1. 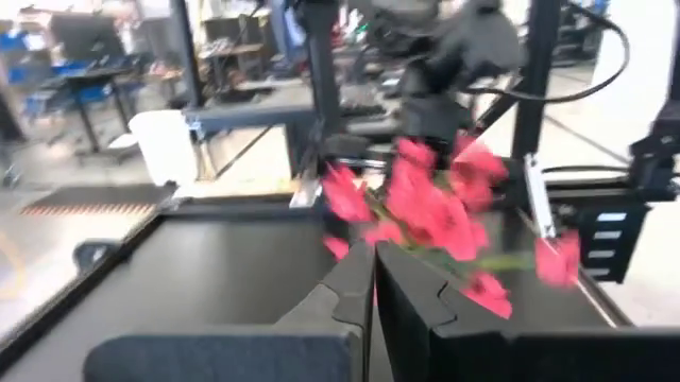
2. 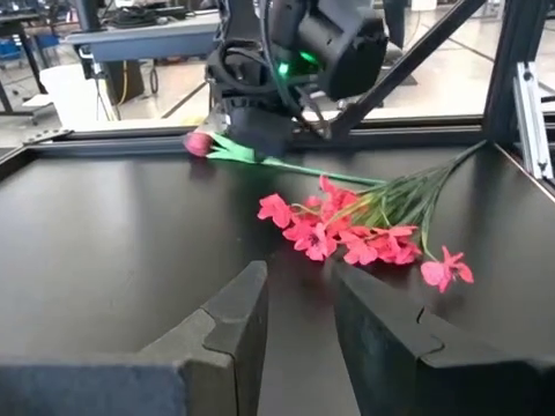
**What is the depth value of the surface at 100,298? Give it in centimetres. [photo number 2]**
30.4 centimetres

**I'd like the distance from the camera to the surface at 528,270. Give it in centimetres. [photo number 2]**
30.3 centimetres

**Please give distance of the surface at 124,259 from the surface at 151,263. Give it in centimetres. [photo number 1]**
6.1 centimetres

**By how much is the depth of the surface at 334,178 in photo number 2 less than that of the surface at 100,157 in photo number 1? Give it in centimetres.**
343.6 centimetres

